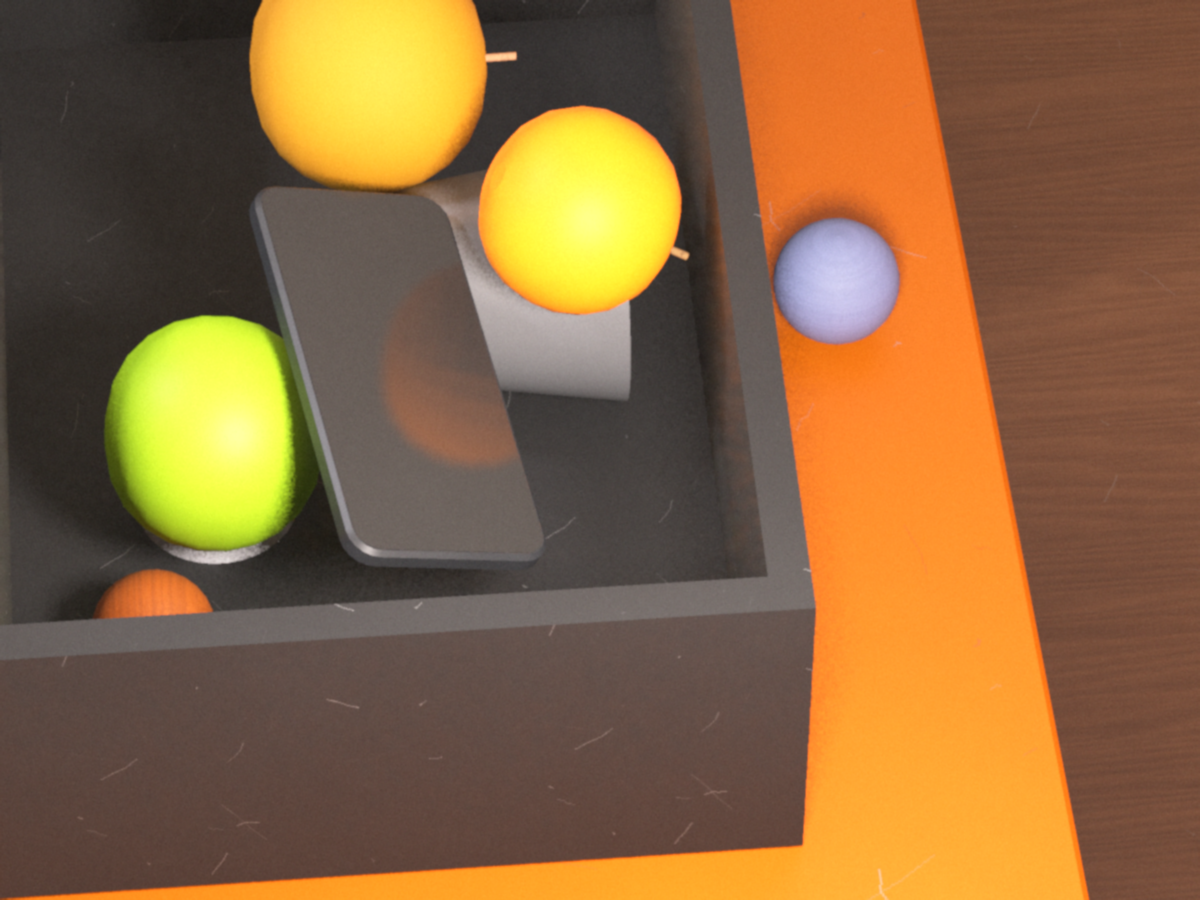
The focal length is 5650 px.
Query: How far back from the lens is the phone at (x=396, y=380)?
1. 2.8 meters
2. 1.8 meters
Result: 2
Query: What's the depth of pixel (x=106, y=464) in this frame?
1. 7.8 meters
2. 3.0 meters
3. 1.9 meters
4. 4.9 meters
Result: 3
Query: Pixel (x=825, y=51) from the phone at (x=396, y=380), distance?
1. 0.2 meters
2. 0.3 meters
Result: 2
Query: Checking: how far is the ball at (x=836, y=281) from pixel (x=997, y=6)?
1. 1.2 meters
2. 0.6 meters
Result: 1
Query: Which has the larger depth value, pixel (x=825, y=51) or pixel (x=333, y=809)?
1. pixel (x=333, y=809)
2. pixel (x=825, y=51)
Result: 2
Query: please estimate depth for the ball at (x=836, y=281)
1. 0.9 meters
2. 1.9 meters
3. 3.9 meters
Result: 2
Query: For this image, determine the depth of pixel (x=98, y=274).
1. 1.9 meters
2. 3.1 meters
Result: 1
Query: How far is pixel (x=317, y=318) from where the picture was taken?
1. 1.8 meters
2. 3.5 meters
Result: 1
